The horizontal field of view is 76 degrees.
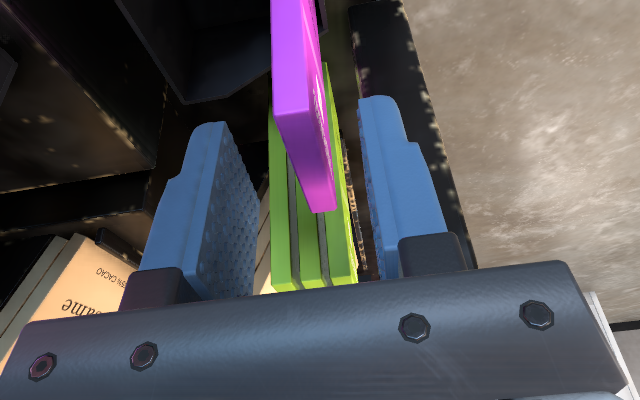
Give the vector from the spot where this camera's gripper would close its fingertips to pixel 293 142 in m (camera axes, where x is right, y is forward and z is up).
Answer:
(-0.003, -0.008, 0.004)

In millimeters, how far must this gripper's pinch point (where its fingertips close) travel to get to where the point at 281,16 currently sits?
47

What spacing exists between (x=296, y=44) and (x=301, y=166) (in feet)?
0.124

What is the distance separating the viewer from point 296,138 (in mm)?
121

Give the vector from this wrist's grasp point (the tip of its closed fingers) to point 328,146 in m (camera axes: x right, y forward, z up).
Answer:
(0.009, 0.032, 0.008)

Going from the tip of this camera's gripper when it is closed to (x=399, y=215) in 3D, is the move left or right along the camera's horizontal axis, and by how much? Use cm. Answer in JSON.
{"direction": "right", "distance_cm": 2.2}

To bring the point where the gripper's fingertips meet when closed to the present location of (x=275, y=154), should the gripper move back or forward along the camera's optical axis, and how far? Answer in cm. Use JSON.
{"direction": "forward", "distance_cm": 10.7}

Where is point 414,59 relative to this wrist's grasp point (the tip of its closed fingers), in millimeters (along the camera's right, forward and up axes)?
(53, 75, 57)

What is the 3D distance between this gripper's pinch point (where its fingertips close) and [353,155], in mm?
238

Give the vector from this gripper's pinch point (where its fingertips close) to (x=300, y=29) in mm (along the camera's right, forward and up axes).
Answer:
(-1, -3, 40)

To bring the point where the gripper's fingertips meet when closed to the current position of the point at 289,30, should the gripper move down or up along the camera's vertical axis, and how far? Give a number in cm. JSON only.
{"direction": "up", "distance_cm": 4.0}

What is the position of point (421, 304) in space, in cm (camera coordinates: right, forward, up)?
(1.6, 6.4, -1.6)

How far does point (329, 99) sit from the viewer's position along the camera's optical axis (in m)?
0.253

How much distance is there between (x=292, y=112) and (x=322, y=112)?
0.151 ft

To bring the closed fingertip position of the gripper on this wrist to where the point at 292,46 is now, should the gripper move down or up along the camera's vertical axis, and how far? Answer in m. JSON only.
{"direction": "up", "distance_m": 0.033}

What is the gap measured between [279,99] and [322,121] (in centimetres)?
3.7

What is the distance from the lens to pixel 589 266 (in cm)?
291.0

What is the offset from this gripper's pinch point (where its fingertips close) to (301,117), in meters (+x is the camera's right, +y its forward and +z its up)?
(0.000, -0.017, 0.009)

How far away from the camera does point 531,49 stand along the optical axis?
1158mm

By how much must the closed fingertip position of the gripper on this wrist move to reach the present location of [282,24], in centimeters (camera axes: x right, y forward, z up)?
(-0.7, 0.0, 4.2)
